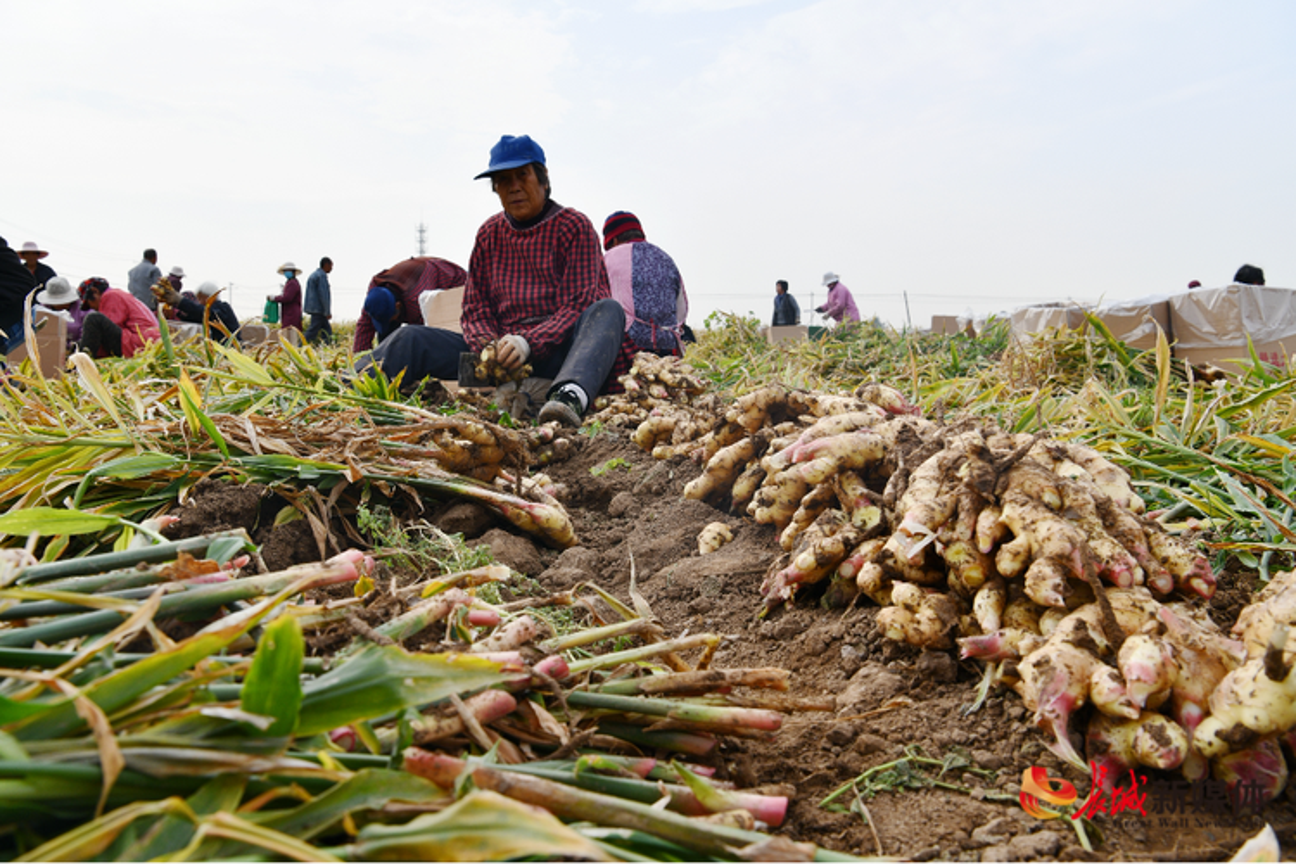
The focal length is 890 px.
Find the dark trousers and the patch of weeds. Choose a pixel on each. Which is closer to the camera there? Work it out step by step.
Dark trousers: at (560, 365), depth ≈ 274.1 cm
Patch of weeds: at (911, 778), depth ≈ 105.8 cm
Depths: 105.8 < 274.1
Closer to the camera: patch of weeds
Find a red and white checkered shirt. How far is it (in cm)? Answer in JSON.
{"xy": [536, 282], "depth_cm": 279.7}
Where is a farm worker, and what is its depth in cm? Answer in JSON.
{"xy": [527, 294], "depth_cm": 280.5}
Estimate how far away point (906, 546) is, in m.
1.26
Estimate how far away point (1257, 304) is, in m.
3.14
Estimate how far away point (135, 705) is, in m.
0.83
